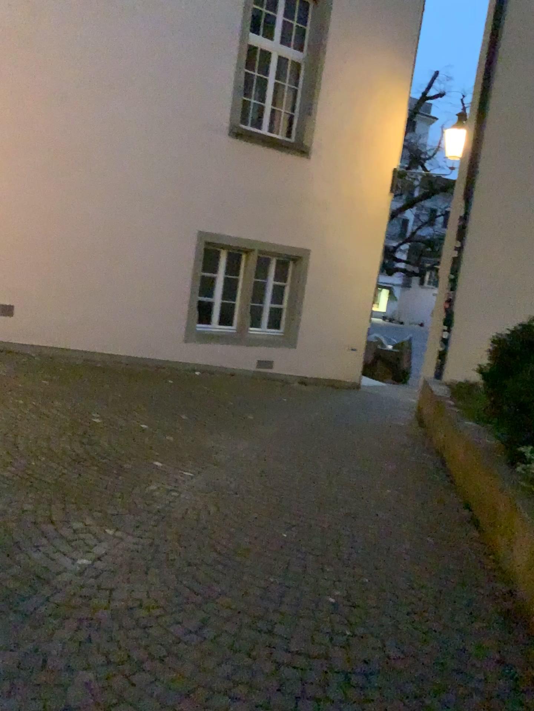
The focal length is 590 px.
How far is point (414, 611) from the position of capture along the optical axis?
2.79 metres

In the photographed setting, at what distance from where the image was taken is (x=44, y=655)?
2176 mm

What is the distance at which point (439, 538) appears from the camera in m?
3.74

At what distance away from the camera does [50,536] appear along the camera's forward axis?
3092 mm

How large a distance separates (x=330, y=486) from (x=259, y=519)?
100 cm

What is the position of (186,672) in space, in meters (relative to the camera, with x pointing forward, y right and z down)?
(2.18, -0.29, 1.20)

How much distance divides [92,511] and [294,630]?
1.53m

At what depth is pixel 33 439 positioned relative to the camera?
442 cm

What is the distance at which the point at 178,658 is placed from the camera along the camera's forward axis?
2.25m

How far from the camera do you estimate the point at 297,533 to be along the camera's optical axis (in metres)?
3.55

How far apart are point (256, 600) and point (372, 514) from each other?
152cm

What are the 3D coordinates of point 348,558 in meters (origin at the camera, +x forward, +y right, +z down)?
(3.27, 0.45, 1.17)

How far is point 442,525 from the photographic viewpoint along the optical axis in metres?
3.99

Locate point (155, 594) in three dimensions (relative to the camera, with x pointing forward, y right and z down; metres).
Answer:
(2.68, -0.50, 1.12)

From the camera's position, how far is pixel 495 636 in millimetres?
2645
